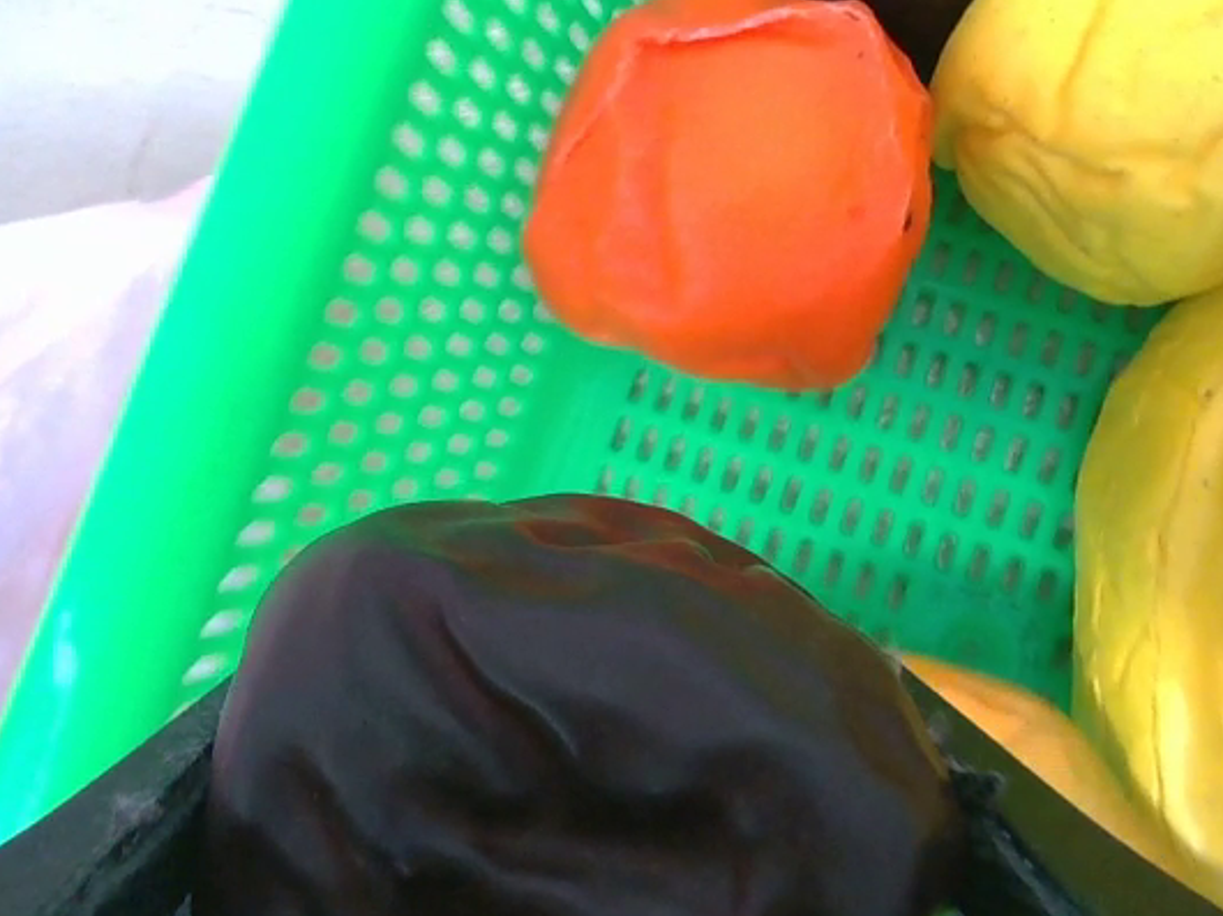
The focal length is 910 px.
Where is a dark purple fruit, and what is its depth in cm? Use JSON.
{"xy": [571, 744], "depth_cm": 6.4}
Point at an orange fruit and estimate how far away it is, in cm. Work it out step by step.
Position in the image: (732, 178)
Opposite edges: (557, 131), (926, 226)
Apparent span = sqrt((926 - 557)^2 + (226 - 131)^2) = 381 px
Physical span ≈ 6.3 cm
Distance from the camera = focal length * physical span / apparent span = 910 * 6.3 / 381 = 15.0 cm
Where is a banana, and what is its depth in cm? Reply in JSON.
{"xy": [1194, 582], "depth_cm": 14.6}
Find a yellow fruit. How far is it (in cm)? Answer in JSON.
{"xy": [1148, 74], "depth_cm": 13.5}
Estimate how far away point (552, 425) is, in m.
0.20
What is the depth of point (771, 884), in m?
0.06
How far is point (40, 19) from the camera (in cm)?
27.1
